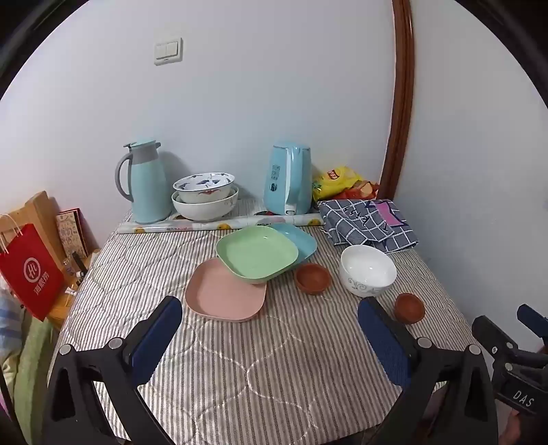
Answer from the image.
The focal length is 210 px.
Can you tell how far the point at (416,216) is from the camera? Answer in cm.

62.1

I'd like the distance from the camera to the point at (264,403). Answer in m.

0.221

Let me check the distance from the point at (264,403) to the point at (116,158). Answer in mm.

787

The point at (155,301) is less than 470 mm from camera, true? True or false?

true

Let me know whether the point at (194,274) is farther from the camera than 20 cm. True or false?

true

